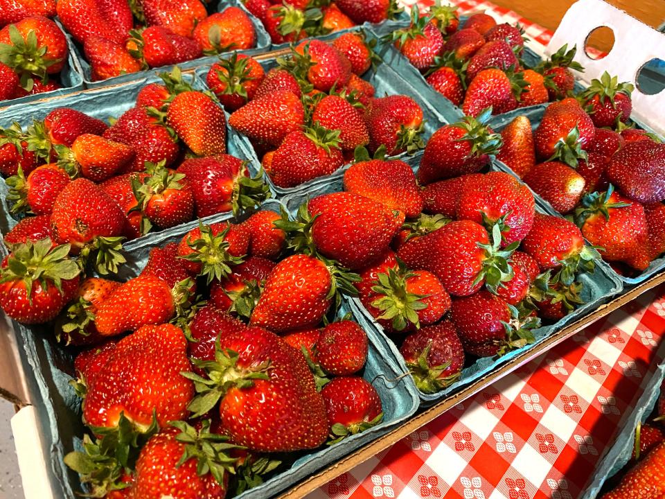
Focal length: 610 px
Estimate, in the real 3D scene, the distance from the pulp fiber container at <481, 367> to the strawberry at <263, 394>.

4.3 in

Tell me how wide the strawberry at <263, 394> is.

That'd be about 2.1 in.

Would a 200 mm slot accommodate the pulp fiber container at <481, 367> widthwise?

yes

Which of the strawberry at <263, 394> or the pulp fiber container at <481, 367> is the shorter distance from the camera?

The strawberry is in front.

